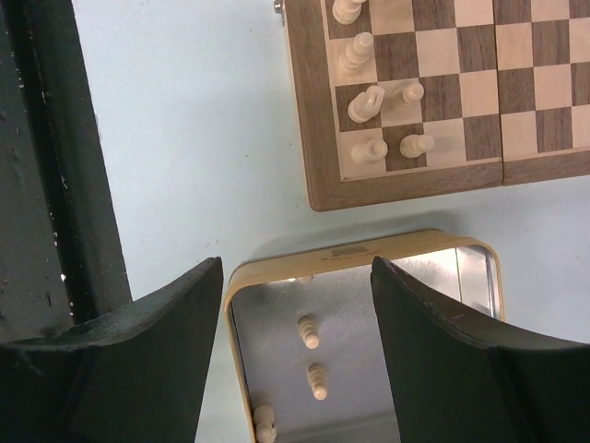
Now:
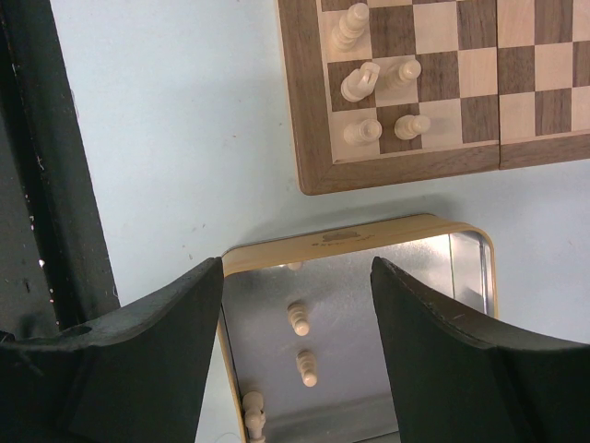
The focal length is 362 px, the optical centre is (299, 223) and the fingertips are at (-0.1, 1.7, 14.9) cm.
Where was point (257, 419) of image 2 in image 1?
[268, 432]
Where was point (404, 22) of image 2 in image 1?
[407, 48]
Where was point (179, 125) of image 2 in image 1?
[195, 145]
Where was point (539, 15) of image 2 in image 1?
[537, 39]
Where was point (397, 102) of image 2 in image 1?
[402, 123]
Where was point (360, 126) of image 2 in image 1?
[367, 146]
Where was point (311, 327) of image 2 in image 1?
[321, 340]
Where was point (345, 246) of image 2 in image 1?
[353, 261]
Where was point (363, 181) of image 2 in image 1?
[370, 197]
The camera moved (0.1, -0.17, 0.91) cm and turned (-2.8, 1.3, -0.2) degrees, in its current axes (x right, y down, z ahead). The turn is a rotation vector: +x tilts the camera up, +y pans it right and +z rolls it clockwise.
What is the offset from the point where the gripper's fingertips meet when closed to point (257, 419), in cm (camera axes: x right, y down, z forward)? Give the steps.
Match in image 1: (268, 432)
Lens distortion: small, but the point shifts too little to triangulate reliably
Depth by eye ≈ 25.4 cm
Right of the camera ≈ -2.9 cm
Down from the camera ≈ 13.9 cm
Offset = (right, down, depth) - fingertips = (-2.9, 13.9, 25.4) - (-0.1, 1.7, 14.9) = (-2.8, 12.2, 10.5) cm
Between the fingers? no
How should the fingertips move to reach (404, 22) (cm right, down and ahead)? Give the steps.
Match in image 1: (407, 48)
Lens distortion: small
With the camera's turn undone = (407, 48) rotated by (2.8, -1.3, 0.2) degrees = (401, 27)
Parallax in y = 27 - 22 = 5 px, too small to triangulate
Depth by eye ≈ 22.9 cm
Right of the camera ≈ 6.7 cm
Down from the camera ≈ -12.9 cm
Offset = (right, down, depth) - fingertips = (6.7, -12.9, 22.9) - (-0.1, 1.7, 14.9) = (6.8, -14.6, 8.0) cm
Between the fingers? no
